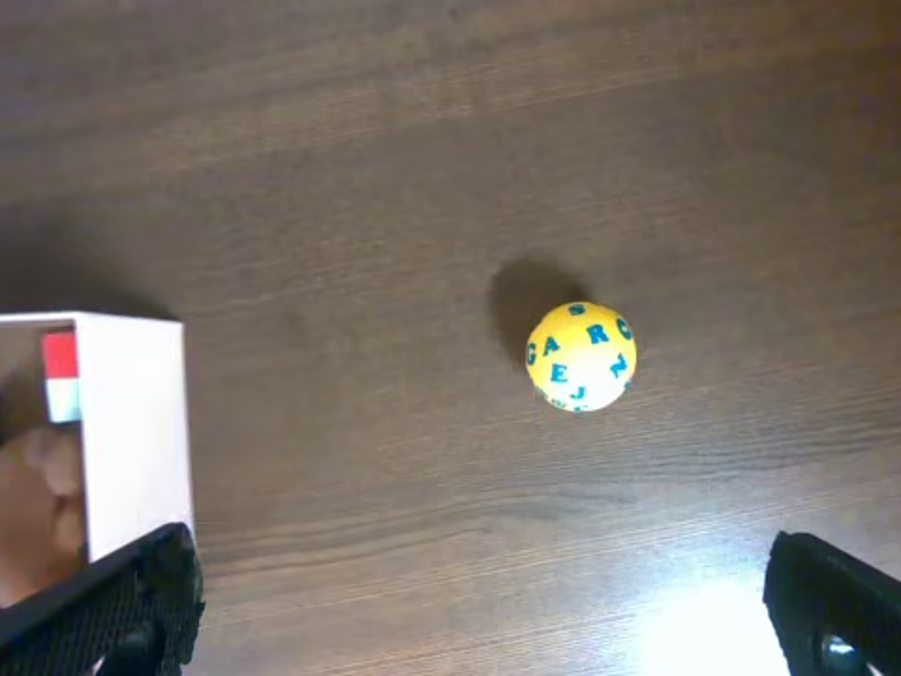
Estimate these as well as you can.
Relative to the camera, the brown plush sits at a depth of 32.2 cm.
The span of the ball from edge to edge is 6.3 cm.
The distance between the lens and the ball is 34.3 cm.
